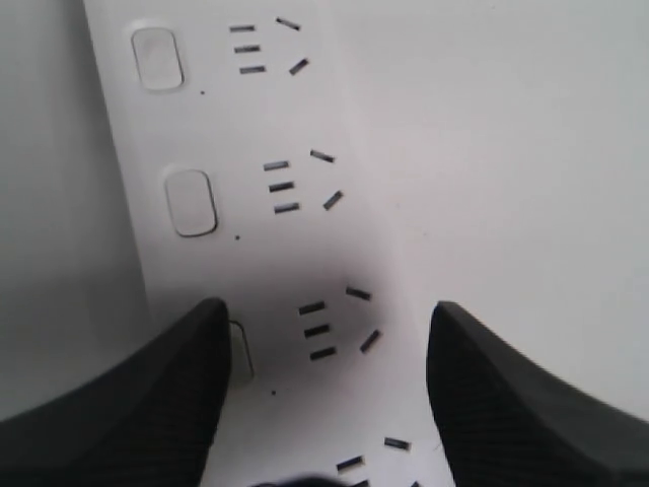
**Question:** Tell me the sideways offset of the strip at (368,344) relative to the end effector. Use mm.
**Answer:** 12 millimetres to the right

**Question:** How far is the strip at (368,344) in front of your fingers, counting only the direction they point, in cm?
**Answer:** Roughly 2.0 centimetres

